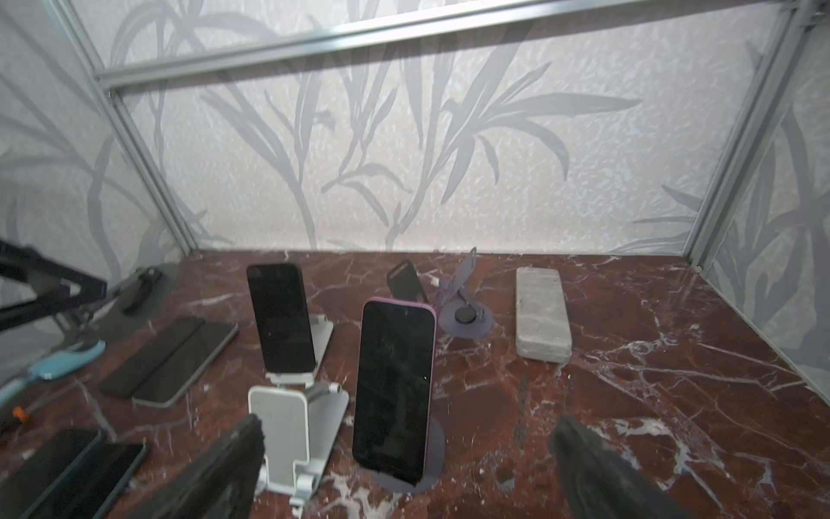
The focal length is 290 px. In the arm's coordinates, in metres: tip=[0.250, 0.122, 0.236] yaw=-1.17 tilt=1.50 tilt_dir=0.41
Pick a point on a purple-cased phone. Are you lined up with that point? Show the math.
Purple-cased phone: pixel (394, 386)
Where the gripper would land, going straight down: below the picture
Offset right in the picture ≈ -0.030 m
Offset up in the picture ≈ 0.114 m
Picture right, in the arm's axes = (cos(yaw), sin(yaw)) = (cos(-1.17), sin(-1.17)) = (0.390, -0.921)
Picture up, in the arm's axes = (-sin(yaw), cos(yaw)) = (0.921, 0.390)
Move = offset right × picture right + offset up × picture up = -0.030 × (0.390, -0.921) + 0.114 × (0.921, 0.390) = (0.093, 0.072) m
Goal = tip + move = (0.250, 0.122) + (0.093, 0.072) = (0.343, 0.194) m
Distance to move = √(0.093² + 0.072²) = 0.118 m
Lined up (within 0.02 m)? 0.118 ≥ 0.02, so no
